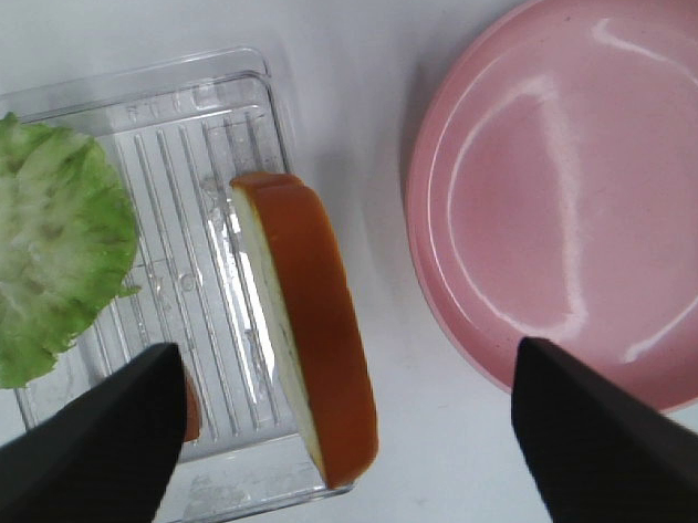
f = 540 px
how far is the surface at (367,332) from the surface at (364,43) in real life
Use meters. roughly 0.148 meters
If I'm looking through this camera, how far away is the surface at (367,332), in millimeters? roughly 291 millimeters
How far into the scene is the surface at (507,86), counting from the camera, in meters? roughly 0.267 meters
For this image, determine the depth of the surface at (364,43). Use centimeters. roughly 26.8 centimeters
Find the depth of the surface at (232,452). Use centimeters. roughly 29.5 centimeters
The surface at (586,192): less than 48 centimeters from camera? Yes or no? yes
